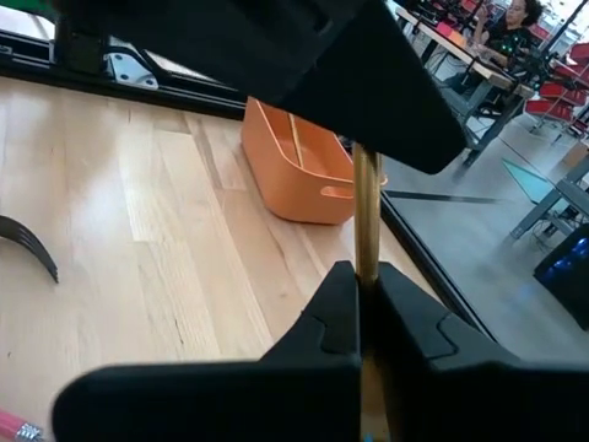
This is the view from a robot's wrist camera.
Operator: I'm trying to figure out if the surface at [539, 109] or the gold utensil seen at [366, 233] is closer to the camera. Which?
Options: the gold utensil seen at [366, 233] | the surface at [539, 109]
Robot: the gold utensil seen at [366, 233]
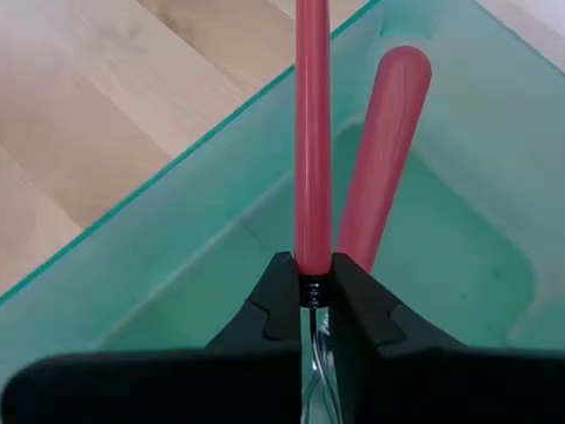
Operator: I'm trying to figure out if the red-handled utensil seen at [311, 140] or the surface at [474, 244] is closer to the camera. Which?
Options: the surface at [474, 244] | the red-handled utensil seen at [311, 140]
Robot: the red-handled utensil seen at [311, 140]
